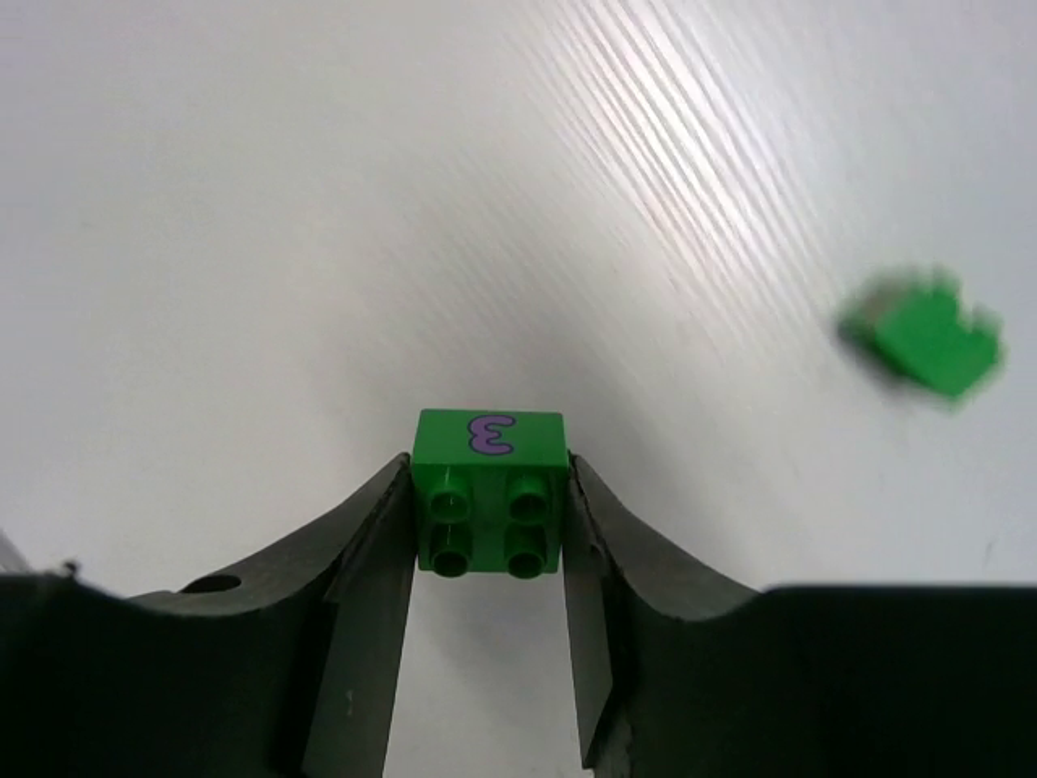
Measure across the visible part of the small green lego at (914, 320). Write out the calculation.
True span ≈ 4.5 cm
Edge pixels: (875, 283), (977, 381)
Apparent span = √((977 - 875)² + (381 - 283)²) = 141 px
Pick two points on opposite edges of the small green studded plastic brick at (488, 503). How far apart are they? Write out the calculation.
True span ≈ 3.5 cm
Edge pixels: (487, 570), (491, 410)
Apparent span = √((491 - 487)² + (570 - 410)²) = 160 px
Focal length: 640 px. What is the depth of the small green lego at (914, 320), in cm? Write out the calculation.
Distance = focal length × true span / apparent span = 640 × 4.5 / 141 = 20.4 cm
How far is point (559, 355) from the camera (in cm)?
22.8
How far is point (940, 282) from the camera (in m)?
0.203
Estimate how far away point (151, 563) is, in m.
0.274
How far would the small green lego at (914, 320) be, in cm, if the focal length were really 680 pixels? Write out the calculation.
Distance = focal length × true span / apparent span = 680 × 4.5 / 141 = 21.7 cm
